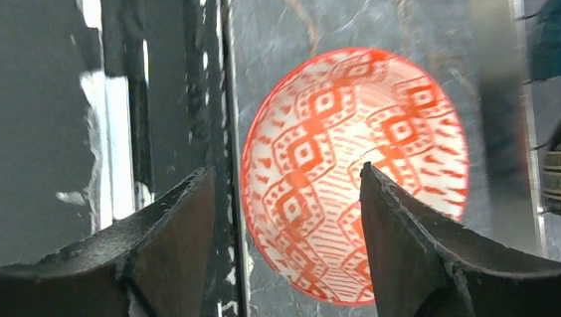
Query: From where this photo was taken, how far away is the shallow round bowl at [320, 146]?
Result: The depth is 23.3 cm.
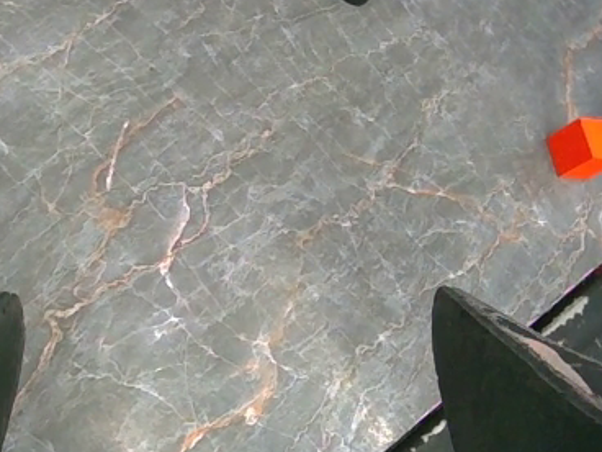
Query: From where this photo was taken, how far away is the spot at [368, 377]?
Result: The depth is 30.2 cm.
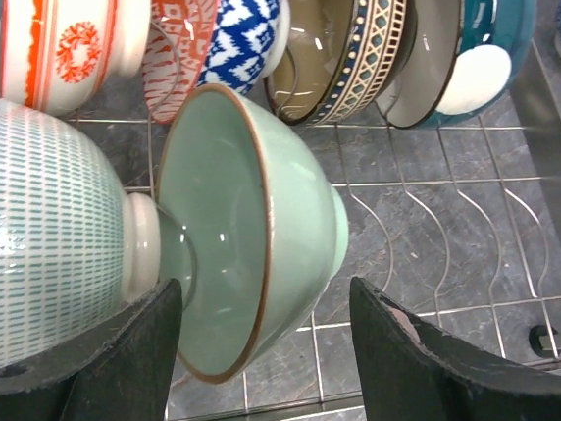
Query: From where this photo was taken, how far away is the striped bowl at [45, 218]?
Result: The depth is 13.1 cm.
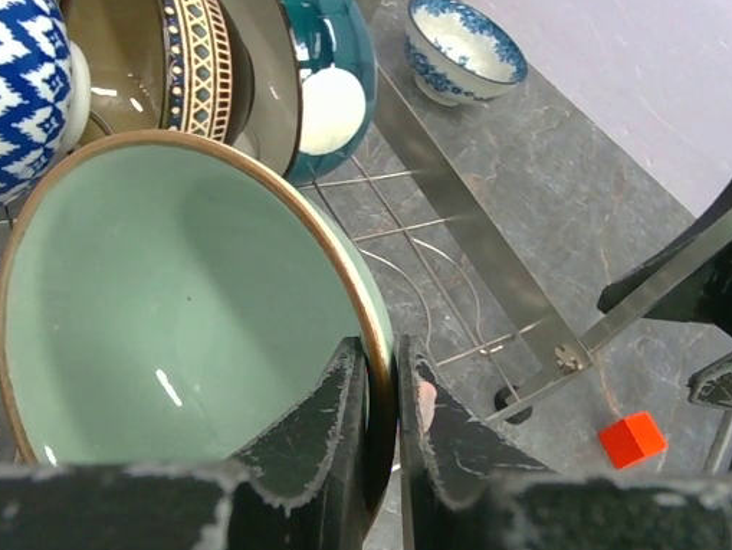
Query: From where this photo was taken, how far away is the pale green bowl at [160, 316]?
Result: The depth is 18.8 cm.
